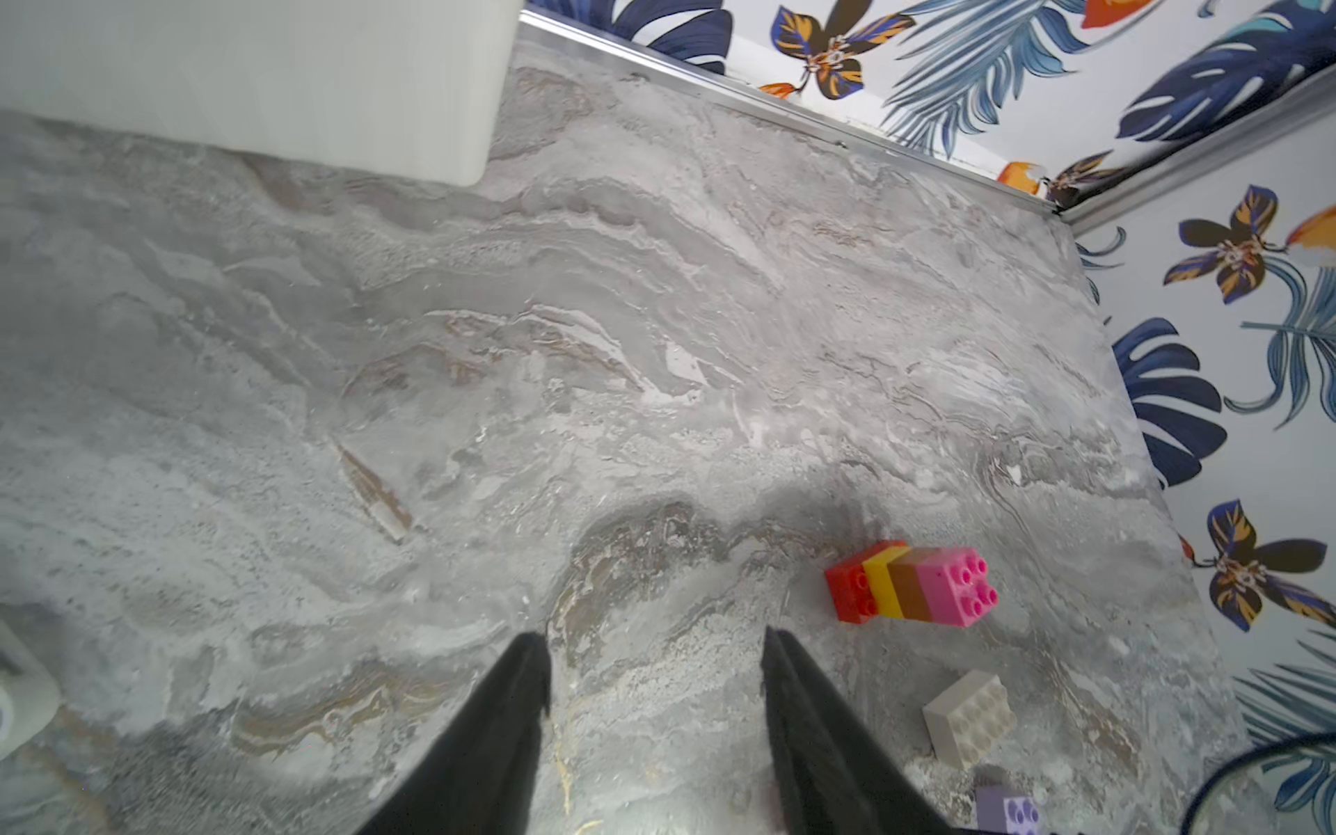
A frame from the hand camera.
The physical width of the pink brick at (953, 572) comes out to 1.4 in.
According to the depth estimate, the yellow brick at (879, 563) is 11.7 in from the camera.
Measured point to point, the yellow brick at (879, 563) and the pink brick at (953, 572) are 1.8 in apart.
